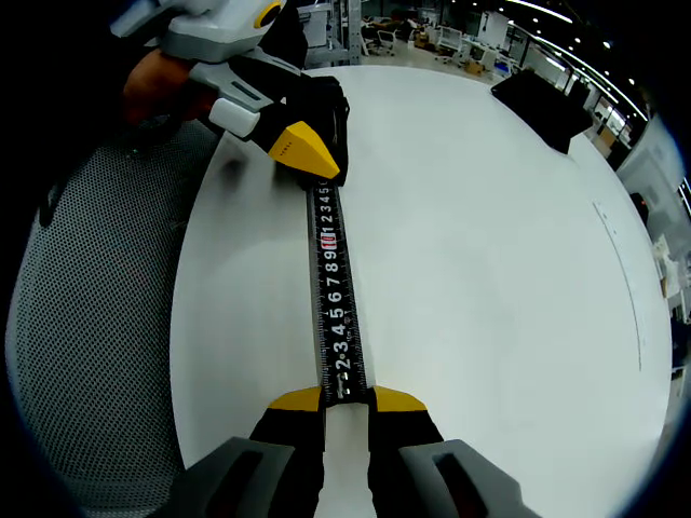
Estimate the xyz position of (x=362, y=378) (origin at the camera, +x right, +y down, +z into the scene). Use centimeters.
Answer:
(0.7, 5.4, 10.9)

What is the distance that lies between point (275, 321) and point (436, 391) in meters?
0.11

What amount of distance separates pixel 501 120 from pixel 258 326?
1.478ft

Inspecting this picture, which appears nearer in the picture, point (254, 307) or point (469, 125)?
point (254, 307)

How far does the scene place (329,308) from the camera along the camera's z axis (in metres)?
0.13

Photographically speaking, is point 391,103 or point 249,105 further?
point 391,103

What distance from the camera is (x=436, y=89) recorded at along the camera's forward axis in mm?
285

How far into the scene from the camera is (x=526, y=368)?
0.12 m

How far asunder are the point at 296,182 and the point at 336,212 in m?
0.06

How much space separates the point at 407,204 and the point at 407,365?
123 millimetres

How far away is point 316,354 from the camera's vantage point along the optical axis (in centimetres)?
13.0

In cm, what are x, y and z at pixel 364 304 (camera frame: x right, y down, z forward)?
(1.1, 2.0, 14.6)

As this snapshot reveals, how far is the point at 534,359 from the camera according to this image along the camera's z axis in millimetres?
125

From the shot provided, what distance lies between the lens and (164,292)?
0.525 feet

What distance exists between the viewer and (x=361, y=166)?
195mm

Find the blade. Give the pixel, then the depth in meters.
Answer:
(332,281), 0.134 meters

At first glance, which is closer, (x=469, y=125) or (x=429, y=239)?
(x=429, y=239)

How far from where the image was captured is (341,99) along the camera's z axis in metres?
0.14
